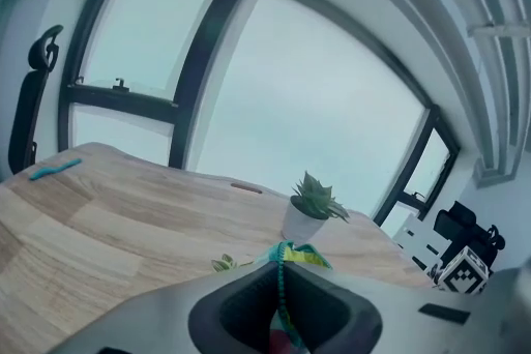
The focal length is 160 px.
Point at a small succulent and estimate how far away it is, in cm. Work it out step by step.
Location: (313, 199)
Edge pixels: (296, 187), (346, 218)
Size in pixels = √((346 − 296)² + (218 − 187)²) = 59 px
Actual size ≈ 14.1 cm
Depth = focal length × actual size ÷ size in pixels = 160 × 14.1 ÷ 59 = 38.2 cm
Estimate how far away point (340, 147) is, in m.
0.988
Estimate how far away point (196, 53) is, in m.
0.534
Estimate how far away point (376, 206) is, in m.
1.324
